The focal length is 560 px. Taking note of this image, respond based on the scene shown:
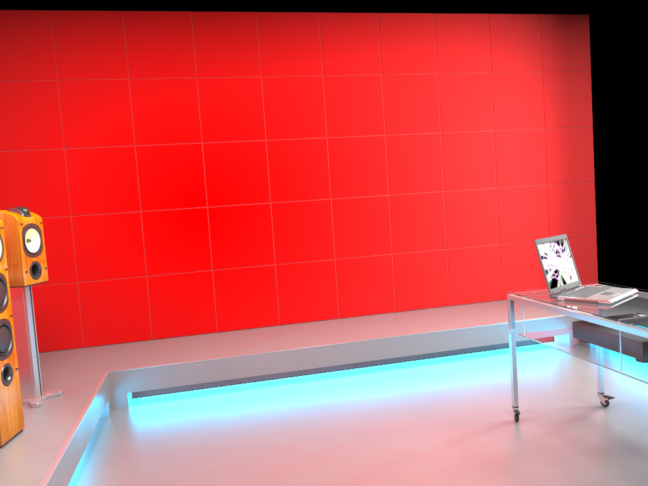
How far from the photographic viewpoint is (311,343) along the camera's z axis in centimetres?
390

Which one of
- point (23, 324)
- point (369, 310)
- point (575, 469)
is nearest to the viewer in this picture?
point (575, 469)

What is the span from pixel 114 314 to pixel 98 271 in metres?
0.35

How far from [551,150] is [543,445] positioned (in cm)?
313

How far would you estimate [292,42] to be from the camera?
4479 mm

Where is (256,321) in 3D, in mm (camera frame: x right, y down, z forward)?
(-544, 636, 4532)

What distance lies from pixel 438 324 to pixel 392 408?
3.70 ft

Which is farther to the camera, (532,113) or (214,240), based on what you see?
(532,113)

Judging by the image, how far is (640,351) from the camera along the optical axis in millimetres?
2277

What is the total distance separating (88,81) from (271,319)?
2284mm

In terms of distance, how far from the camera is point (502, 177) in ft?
16.2

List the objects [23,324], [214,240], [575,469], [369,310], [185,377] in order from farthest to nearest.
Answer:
[369,310]
[214,240]
[185,377]
[23,324]
[575,469]

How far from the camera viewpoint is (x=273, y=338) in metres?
4.13

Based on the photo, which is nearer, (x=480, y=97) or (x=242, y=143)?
(x=242, y=143)

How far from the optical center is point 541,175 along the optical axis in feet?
16.5

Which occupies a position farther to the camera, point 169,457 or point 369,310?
point 369,310

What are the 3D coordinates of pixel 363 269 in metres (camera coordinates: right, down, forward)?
(0.33, 0.22, 4.71)

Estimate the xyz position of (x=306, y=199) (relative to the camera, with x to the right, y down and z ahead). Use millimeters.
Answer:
(-142, -353, 4570)

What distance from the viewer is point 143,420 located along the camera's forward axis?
11.0 ft

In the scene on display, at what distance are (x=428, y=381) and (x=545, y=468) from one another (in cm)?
128

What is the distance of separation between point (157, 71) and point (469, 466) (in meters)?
3.47

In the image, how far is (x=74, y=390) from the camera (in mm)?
3208

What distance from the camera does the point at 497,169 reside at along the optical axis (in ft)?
16.2
